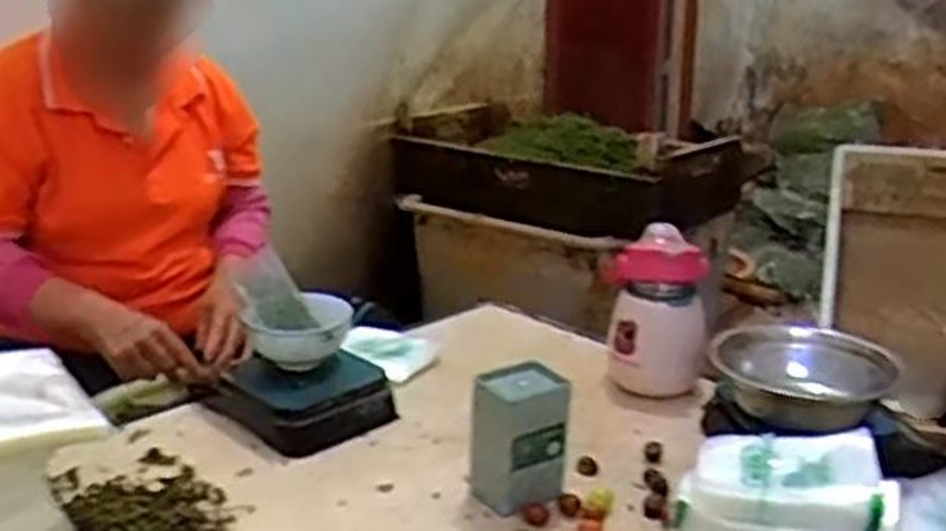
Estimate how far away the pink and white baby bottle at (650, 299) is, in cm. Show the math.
Opposite edges: (655, 222), (655, 398)
True size ~ 21.1 cm
Size in pixels = 398 - 222 = 176 px
Focal length ~ 970 px
Depth = focal length * true size / size in pixels = 970 * 21.1 / 176 = 116.3 cm
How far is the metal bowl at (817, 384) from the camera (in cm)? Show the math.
Opposite edges: (707, 358), (899, 377)
True size ~ 20.0 cm
Size in pixels = sqrt((899 - 707)**2 + (377 - 358)**2) = 193 px
Depth = focal length * true size / size in pixels = 970 * 20.0 / 193 = 100.5 cm
